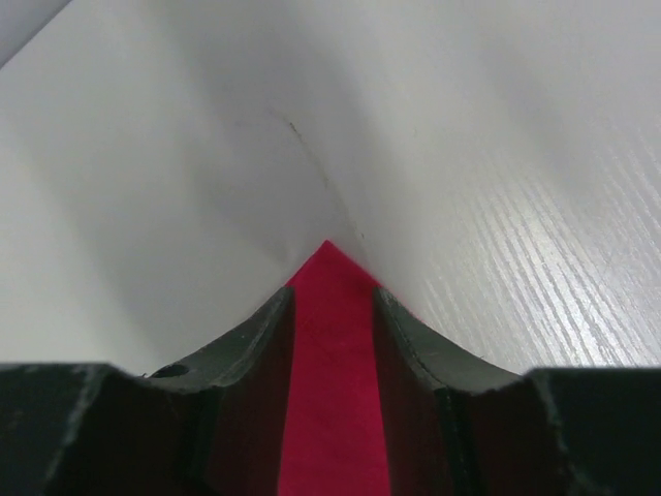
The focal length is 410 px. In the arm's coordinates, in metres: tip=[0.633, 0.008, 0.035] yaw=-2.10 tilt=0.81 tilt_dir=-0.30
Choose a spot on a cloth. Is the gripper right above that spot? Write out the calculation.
Cloth: pixel (334, 452)
Where the gripper would land: (342, 280)
Error right in the image ≈ -0.004 m
Error up in the image ≈ -0.076 m
Image right, in the arm's axes = (cos(yaw), sin(yaw)) = (cos(-2.10), sin(-2.10)) = (-0.505, -0.863)
Image up, in the arm's axes = (-sin(yaw), cos(yaw)) = (0.863, -0.505)
Move = error right · image right + error up · image up = -0.004 · (-0.505, -0.863) + (-0.076) · (0.863, -0.505) = (-0.064, 0.042) m
Goal = tip + move = (0.633, 0.008) + (-0.064, 0.042) = (0.569, 0.050) m
Length of the move = √((-0.064)² + 0.042²) = 0.077 m
Lined up (within 0.02 m)? 0.077 ≥ 0.02, so no
